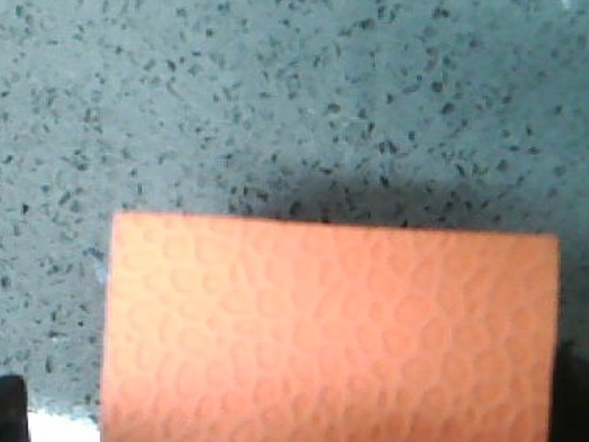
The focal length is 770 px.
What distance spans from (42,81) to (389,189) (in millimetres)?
82

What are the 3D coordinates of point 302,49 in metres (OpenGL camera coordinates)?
(0.002, 0.038, -0.169)

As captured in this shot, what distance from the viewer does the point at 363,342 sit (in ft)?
0.330

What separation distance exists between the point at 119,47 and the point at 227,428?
0.335 feet

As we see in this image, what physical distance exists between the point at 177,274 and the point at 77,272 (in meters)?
0.071

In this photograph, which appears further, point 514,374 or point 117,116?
point 117,116

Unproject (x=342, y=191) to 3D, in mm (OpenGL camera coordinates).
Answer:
(10, 6, -165)

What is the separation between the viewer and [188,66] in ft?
0.559

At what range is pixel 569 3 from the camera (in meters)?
0.165

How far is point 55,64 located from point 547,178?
0.110m

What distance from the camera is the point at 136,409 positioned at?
0.334 feet

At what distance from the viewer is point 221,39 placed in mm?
170

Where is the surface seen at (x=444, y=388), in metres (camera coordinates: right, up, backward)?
(0.019, -0.021, -0.099)

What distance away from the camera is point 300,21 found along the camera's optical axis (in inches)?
6.67

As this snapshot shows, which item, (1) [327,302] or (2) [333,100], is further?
(2) [333,100]

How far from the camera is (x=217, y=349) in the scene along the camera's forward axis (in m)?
0.102

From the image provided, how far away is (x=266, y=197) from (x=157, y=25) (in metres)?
0.047

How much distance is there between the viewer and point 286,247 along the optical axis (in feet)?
0.336

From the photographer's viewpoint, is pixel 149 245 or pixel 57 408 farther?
pixel 57 408

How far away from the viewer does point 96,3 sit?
0.570ft

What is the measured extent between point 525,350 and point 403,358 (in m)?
0.015
